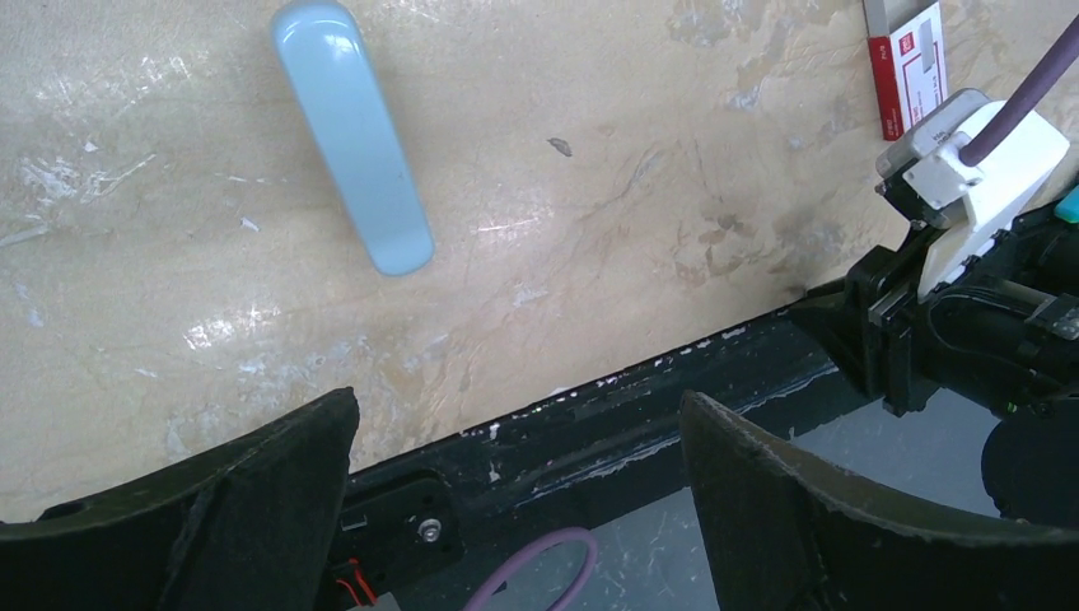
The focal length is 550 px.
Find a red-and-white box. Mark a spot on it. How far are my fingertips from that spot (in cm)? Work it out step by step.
Where the fingertips would meet: at (518, 400), depth ≈ 14.8 cm
Red-and-white box: at (901, 79), depth ≈ 31.5 cm
Ahead = object depth - fingertip depth = 31.5 - 14.8 = 16.7 cm
Right of the fingertips ≈ 21.4 cm
Down from the fingertips ≈ -15.9 cm
Total distance = sqrt(ahead^2 + right^2 + down^2) = sqrt(16.7^2 + 21.4^2 + (-15.9)^2) = 31.5 cm
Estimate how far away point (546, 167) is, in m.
0.27
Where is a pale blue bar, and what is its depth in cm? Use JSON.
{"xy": [316, 32], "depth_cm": 17.2}
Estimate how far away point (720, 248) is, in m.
0.33
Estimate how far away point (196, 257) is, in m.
0.23
